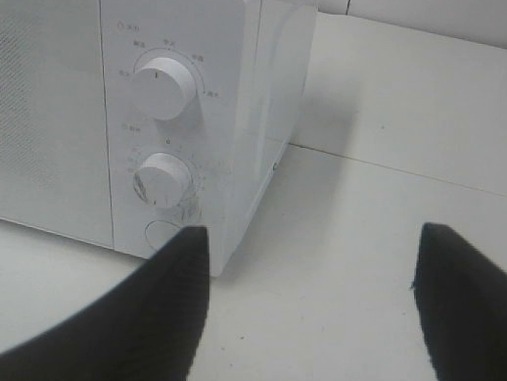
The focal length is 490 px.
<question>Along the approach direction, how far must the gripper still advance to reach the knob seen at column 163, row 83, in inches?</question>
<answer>About 7.6 inches</answer>
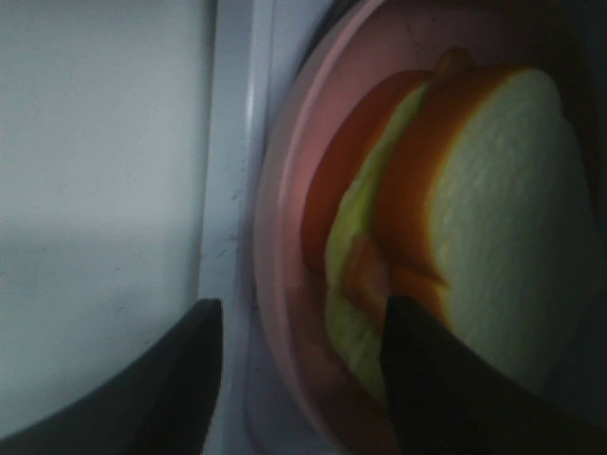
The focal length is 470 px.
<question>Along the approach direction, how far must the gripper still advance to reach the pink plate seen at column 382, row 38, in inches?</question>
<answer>About 4.4 inches</answer>
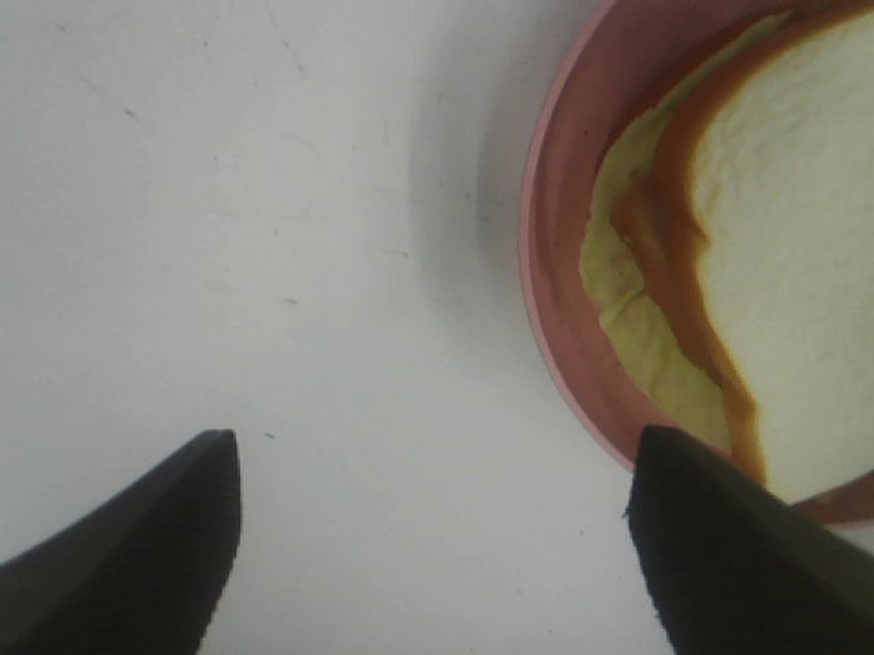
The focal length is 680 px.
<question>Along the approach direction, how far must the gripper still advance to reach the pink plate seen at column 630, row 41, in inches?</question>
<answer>About 5.0 inches</answer>
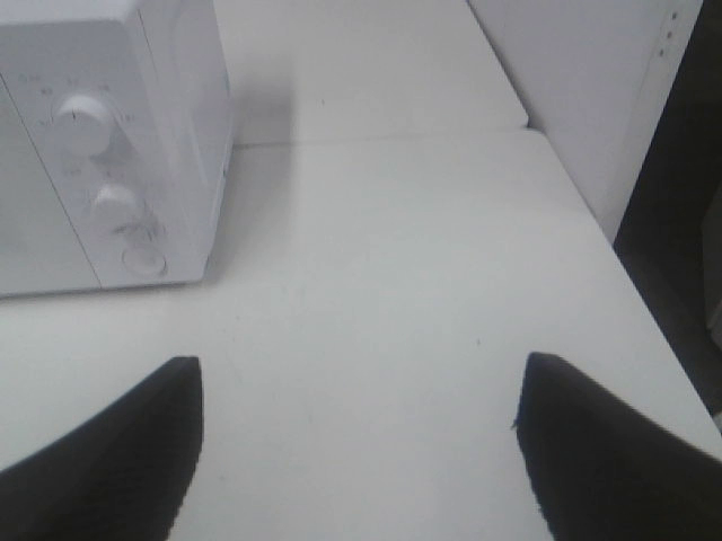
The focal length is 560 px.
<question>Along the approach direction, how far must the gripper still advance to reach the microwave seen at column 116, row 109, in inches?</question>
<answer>About 12.4 inches</answer>
